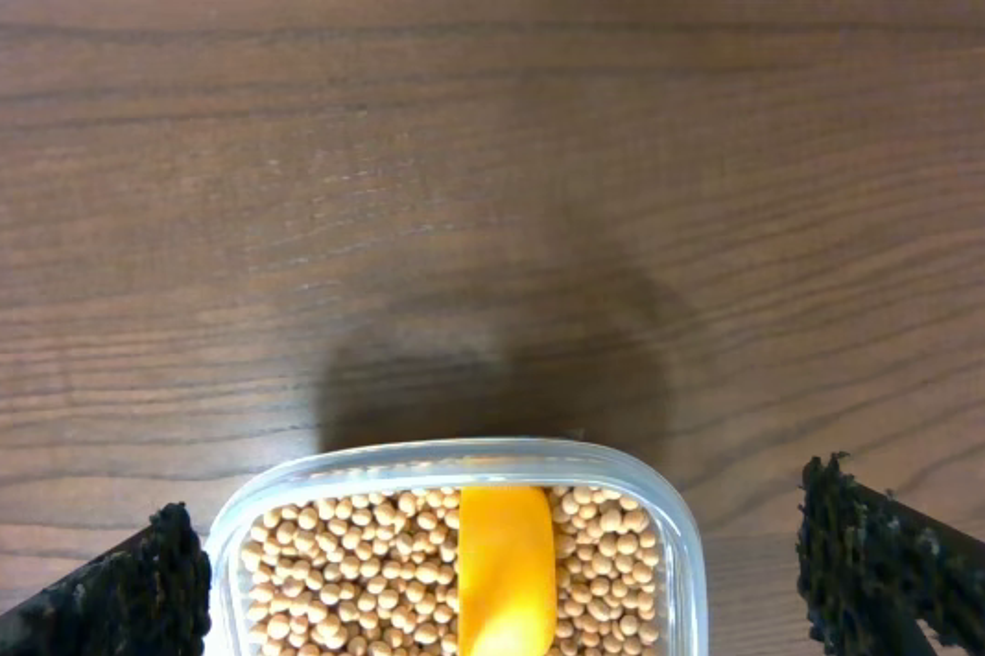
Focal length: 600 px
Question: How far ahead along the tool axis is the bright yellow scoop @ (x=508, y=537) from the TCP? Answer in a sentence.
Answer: The remaining forward travel before the fingers are even with the bright yellow scoop @ (x=508, y=537) is 7.3 centimeters.

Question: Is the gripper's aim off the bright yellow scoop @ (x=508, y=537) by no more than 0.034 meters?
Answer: No

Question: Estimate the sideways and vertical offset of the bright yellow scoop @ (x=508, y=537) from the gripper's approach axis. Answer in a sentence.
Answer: In the gripper frame, pointing the fingers straight at the bright yellow scoop @ (x=508, y=537) calls for a shift of 0.9 centimeters right and 6.7 centimeters down.

